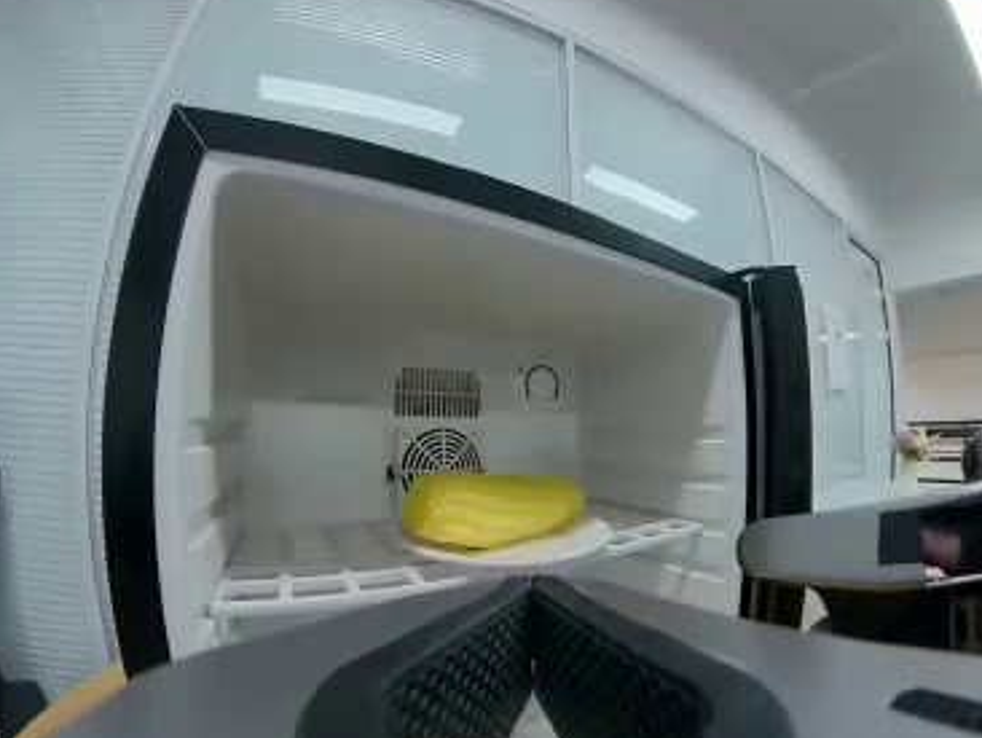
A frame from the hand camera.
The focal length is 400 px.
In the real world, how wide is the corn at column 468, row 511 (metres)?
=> Best guess: 0.043 m.
